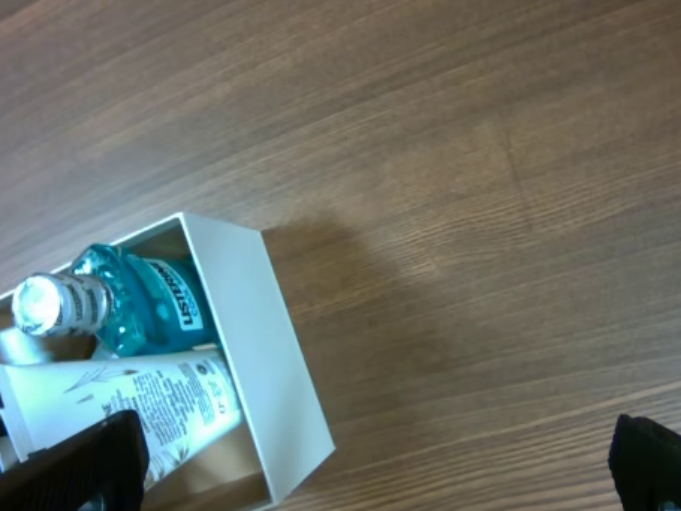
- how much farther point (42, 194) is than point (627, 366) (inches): 6.8
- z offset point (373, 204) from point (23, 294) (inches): 5.3
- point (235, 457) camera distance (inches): 15.7
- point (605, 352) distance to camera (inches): 12.6
